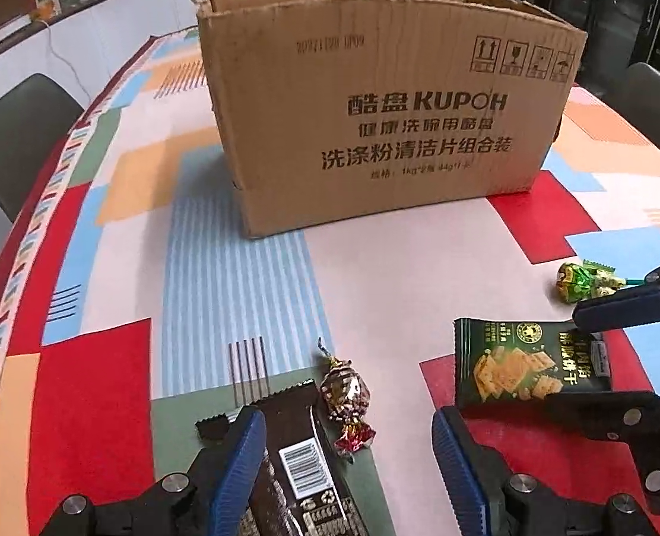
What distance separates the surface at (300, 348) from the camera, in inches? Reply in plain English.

Somewhere near 7.6 in.

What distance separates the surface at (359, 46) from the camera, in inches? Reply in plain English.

Somewhere near 6.1 in.

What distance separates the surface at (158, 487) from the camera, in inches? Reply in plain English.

Somewhere near 2.7 in.

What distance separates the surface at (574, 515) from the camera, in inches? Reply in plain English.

Somewhere near 2.2 in.

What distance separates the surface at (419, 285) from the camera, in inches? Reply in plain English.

Somewhere near 8.5 in.

